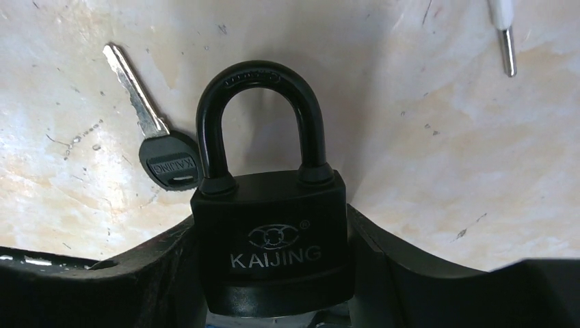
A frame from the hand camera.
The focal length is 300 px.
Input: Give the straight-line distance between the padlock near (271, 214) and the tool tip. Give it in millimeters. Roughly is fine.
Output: approx. 51 mm
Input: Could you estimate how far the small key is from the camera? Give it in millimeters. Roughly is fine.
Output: approx. 125 mm
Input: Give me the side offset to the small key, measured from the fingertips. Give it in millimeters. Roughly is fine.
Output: left 47 mm
